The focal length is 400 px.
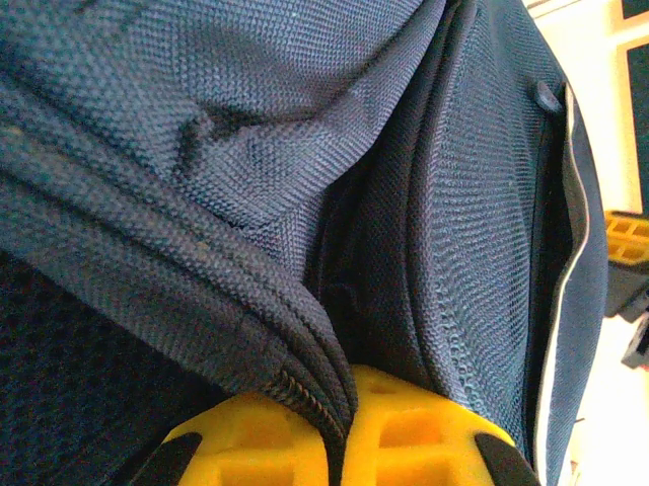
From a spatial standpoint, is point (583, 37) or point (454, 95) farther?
point (583, 37)

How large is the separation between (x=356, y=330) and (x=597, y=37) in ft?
2.34

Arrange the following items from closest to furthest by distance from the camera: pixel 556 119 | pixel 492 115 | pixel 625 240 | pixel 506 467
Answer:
1. pixel 506 467
2. pixel 492 115
3. pixel 556 119
4. pixel 625 240

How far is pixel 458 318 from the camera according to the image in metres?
0.10

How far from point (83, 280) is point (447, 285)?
0.07 metres

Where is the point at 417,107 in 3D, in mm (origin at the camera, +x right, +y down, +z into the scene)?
(23, -34, 97)

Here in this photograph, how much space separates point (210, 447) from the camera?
0.198 ft

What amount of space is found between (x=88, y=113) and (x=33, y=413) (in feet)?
0.17

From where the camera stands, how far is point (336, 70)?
8.5 centimetres

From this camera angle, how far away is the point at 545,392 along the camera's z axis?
138mm

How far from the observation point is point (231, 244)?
2.41 inches

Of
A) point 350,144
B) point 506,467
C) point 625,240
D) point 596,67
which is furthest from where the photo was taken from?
point 596,67

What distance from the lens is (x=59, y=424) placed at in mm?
68

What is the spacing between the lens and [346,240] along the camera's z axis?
9.5 centimetres

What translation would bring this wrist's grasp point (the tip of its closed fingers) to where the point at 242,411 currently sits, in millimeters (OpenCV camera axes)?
(-15, -5, -23)

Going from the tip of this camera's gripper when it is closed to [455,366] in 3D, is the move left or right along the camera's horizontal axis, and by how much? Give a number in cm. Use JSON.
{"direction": "right", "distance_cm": 2.8}

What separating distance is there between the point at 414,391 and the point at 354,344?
0.056 ft

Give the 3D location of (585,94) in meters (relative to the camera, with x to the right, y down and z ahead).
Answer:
(0.396, -0.227, 0.597)

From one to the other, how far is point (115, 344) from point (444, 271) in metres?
0.07

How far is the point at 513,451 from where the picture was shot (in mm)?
61

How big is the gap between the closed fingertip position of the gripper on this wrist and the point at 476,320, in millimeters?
43

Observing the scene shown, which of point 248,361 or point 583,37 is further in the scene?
point 583,37

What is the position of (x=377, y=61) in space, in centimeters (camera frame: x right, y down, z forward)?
(1.3, -4.3, 9.3)

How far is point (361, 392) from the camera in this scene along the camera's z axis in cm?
7.9

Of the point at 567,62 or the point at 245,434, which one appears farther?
the point at 567,62

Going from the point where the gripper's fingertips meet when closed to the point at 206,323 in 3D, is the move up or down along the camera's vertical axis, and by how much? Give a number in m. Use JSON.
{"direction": "up", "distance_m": 0.023}

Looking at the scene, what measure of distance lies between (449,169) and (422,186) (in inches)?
0.72
